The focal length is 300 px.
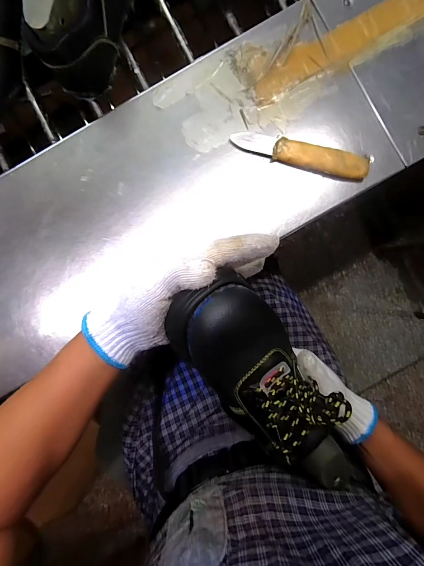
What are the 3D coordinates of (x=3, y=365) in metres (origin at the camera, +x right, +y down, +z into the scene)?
(-0.256, 0.101, 0.371)

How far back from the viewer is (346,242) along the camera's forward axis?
42.18 inches

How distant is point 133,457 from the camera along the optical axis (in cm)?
45.9

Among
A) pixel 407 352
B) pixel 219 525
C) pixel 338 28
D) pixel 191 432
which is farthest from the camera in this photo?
pixel 407 352

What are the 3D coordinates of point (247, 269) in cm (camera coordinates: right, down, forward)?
(3.9, -1.5, 33.9)

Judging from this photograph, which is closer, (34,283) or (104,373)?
(104,373)

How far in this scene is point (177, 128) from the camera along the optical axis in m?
0.37

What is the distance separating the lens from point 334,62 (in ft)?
1.18

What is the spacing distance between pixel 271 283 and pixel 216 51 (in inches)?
13.11

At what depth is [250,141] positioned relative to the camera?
0.36 metres

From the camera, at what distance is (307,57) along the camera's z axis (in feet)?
1.18

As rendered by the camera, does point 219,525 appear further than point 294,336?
No

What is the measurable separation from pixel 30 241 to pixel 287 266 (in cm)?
84.6

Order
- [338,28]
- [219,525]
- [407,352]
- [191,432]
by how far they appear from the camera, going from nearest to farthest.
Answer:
[219,525], [338,28], [191,432], [407,352]

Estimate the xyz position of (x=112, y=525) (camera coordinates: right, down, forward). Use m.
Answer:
(-0.358, 0.871, 1.082)

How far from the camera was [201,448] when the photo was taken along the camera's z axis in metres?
0.42

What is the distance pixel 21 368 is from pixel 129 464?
221 mm

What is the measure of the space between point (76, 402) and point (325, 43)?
485 mm

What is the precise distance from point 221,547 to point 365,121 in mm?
473

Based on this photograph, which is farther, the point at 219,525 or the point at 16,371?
the point at 16,371

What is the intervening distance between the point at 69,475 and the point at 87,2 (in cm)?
124.5

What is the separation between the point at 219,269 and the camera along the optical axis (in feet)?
0.93

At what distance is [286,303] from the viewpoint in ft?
1.68
